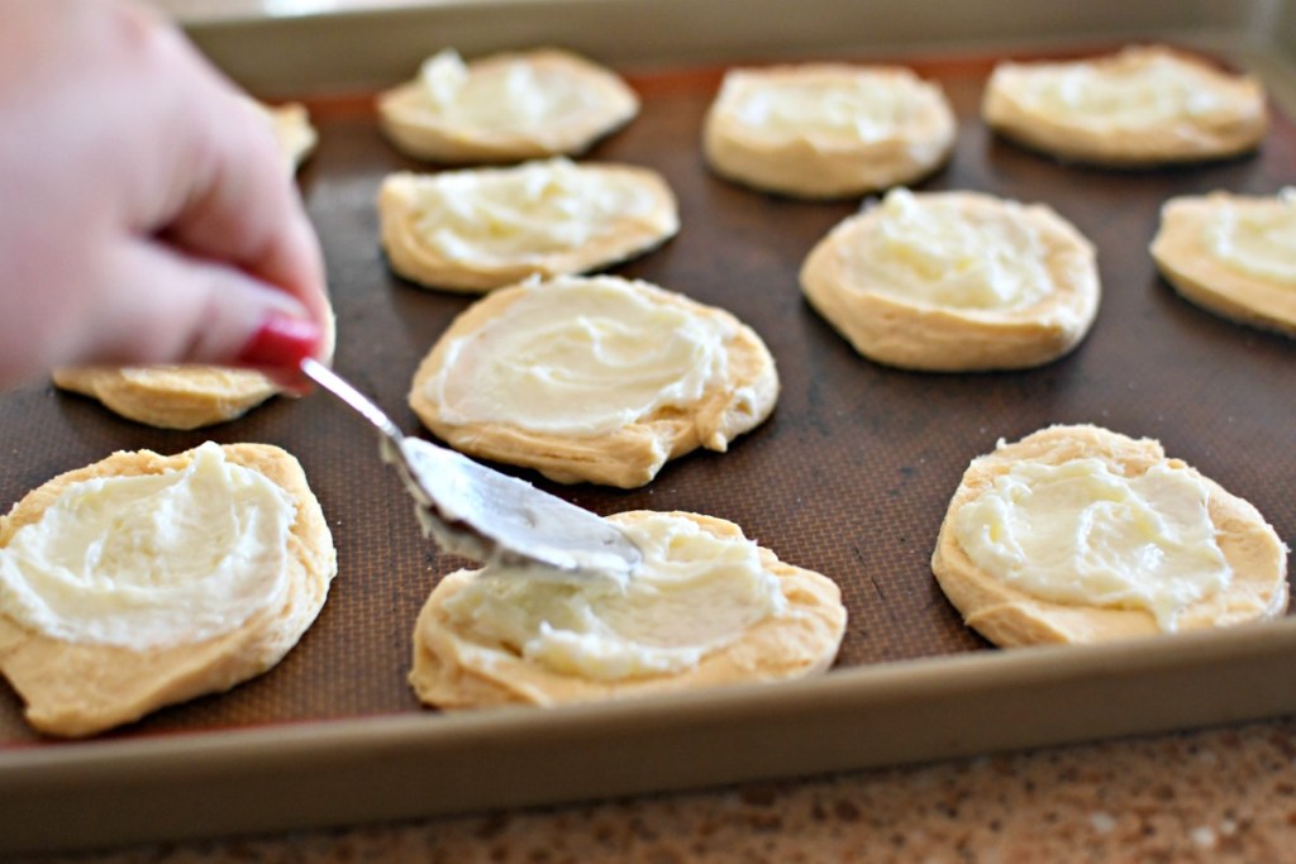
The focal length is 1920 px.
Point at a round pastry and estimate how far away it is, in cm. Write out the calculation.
Pixel: (628, 628)
Endpoints: (414, 650), (838, 596)
Size in pixels = sqrt((838 - 414)^2 + (650 - 596)^2) = 427 px
True size ≈ 7.9 cm
Distance = focal length * true size / size in pixels = 1920 * 7.9 / 427 = 35.5 cm
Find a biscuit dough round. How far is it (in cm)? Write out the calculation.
Pixel: (530, 682)
Endpoints: (410, 673), (846, 619)
Size in pixels = sqrt((846 - 410)^2 + (673 - 619)^2) = 439 px
True size ≈ 8.0 cm
Distance = focal length * true size / size in pixels = 1920 * 8.0 / 439 = 35.0 cm
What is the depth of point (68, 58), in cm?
27.8
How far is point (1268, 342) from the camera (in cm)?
45.1
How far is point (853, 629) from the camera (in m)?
0.368
